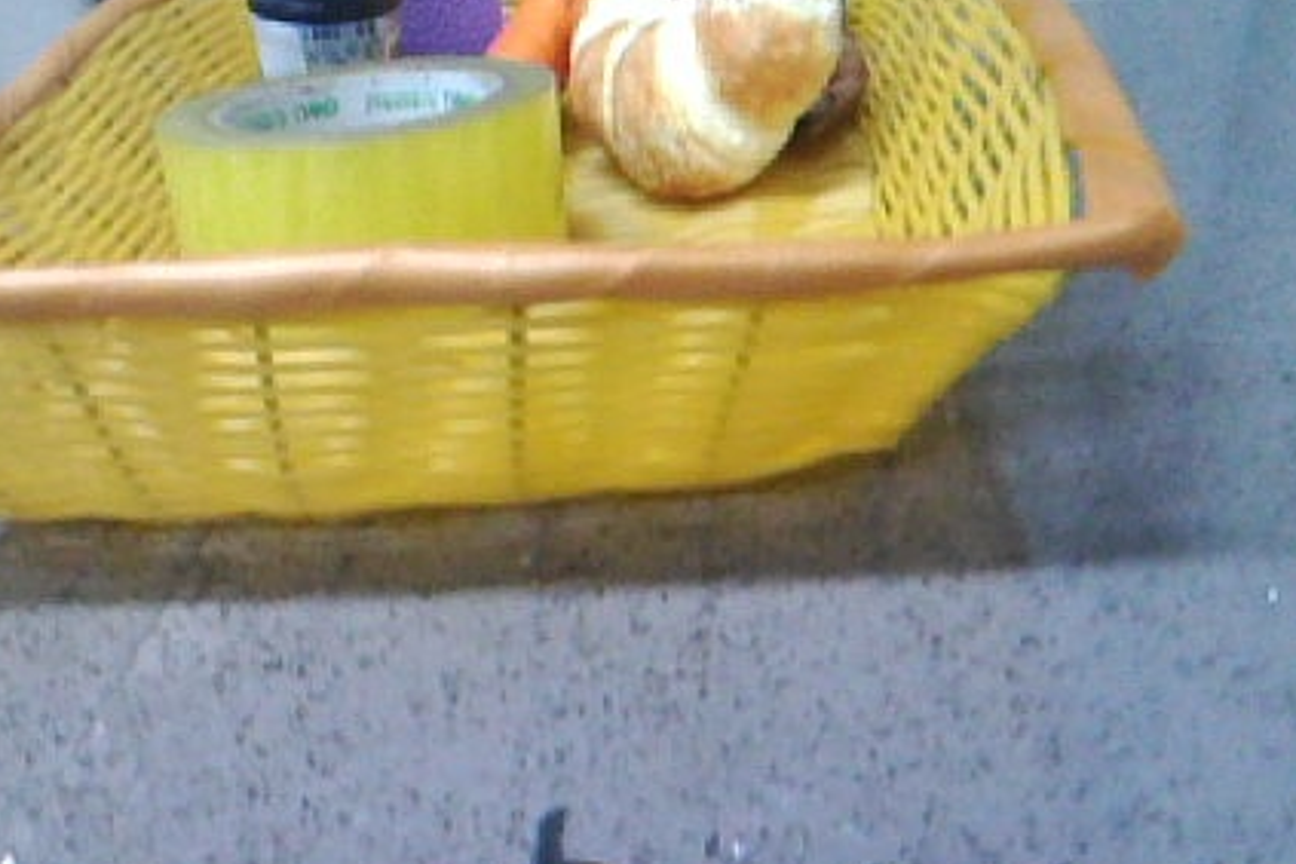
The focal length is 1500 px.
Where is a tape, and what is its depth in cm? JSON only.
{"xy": [405, 148], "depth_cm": 37.5}
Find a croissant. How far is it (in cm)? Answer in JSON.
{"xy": [693, 87], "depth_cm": 44.8}
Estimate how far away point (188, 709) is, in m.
0.276
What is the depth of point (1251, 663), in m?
0.254
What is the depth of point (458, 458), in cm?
29.6
